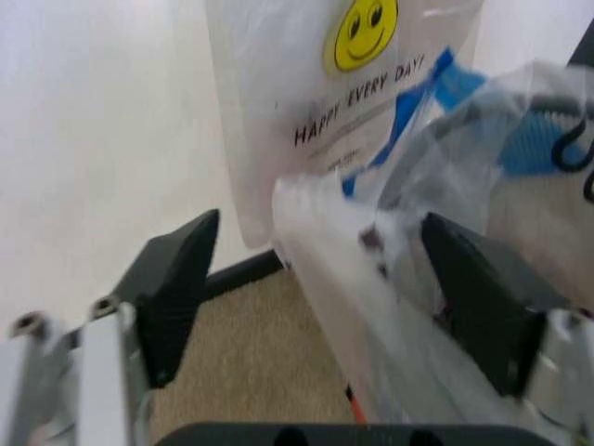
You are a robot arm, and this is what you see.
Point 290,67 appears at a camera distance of 0.287 meters.
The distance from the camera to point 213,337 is 0.547 meters.
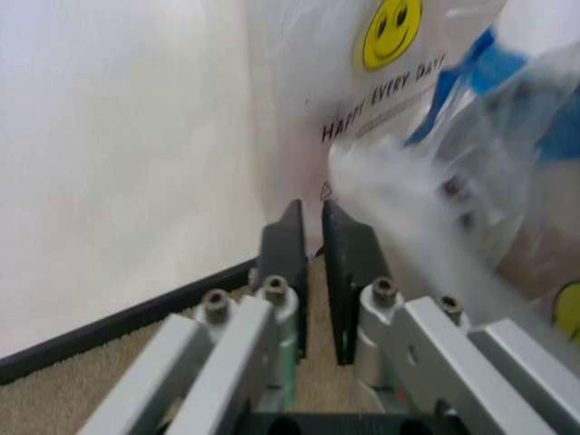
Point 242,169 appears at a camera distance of 0.428 meters.
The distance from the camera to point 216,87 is 0.344 meters.
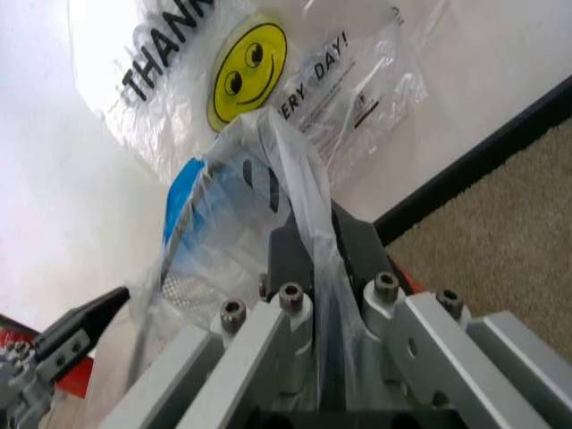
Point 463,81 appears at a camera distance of 0.401 meters.
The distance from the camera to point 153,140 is 0.367 meters.
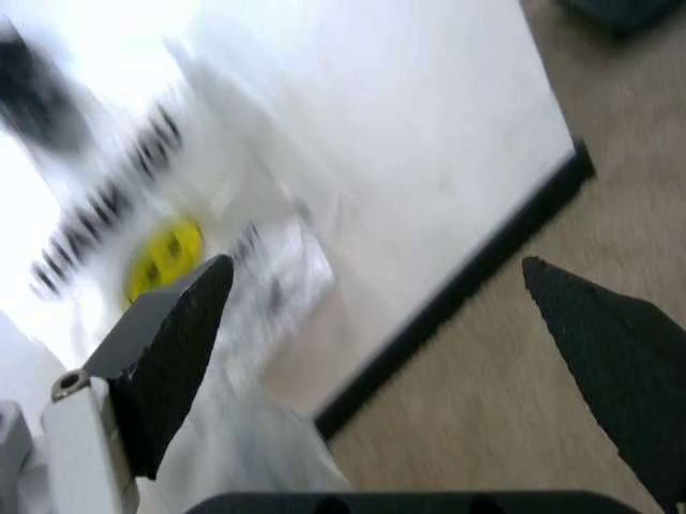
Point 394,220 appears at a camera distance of 0.516 meters.
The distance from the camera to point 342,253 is 0.514 meters.
